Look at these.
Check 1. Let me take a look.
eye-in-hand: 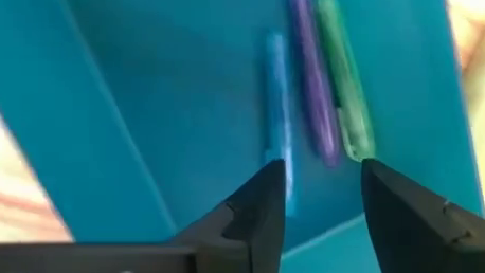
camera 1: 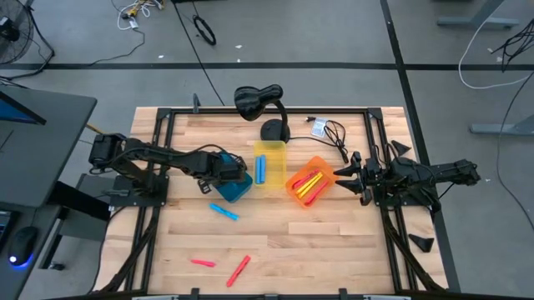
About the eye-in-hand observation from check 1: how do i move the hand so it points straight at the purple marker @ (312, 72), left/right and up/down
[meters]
left 0.00 m; up 0.02 m
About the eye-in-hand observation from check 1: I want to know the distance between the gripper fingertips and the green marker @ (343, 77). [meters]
0.07 m
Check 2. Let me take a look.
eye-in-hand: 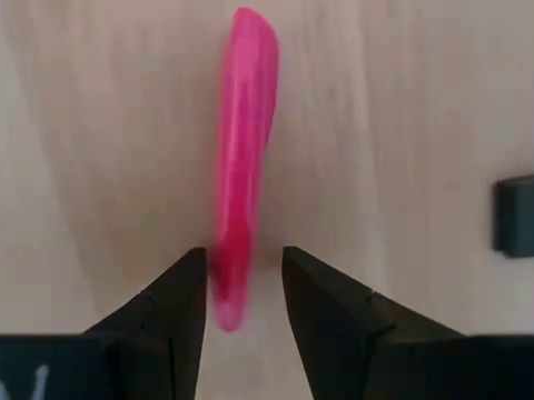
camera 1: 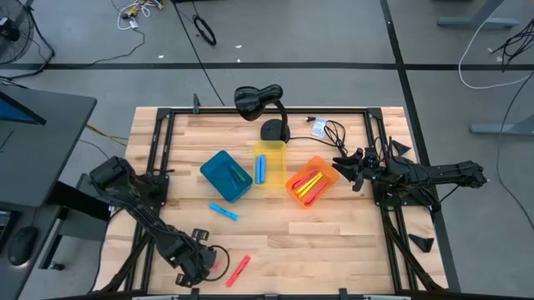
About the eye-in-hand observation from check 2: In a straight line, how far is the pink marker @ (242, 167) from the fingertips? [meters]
0.03 m
